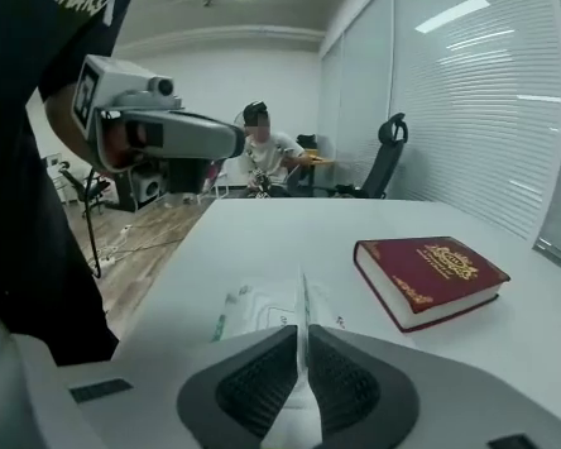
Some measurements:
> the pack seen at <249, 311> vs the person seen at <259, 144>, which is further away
the person
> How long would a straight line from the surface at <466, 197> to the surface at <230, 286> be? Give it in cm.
93.7 centimetres
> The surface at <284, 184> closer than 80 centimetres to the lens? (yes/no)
no
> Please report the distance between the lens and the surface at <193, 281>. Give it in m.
0.277 metres
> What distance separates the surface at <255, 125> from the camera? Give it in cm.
131.6 centimetres
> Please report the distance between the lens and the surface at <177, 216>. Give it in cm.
247.3 centimetres
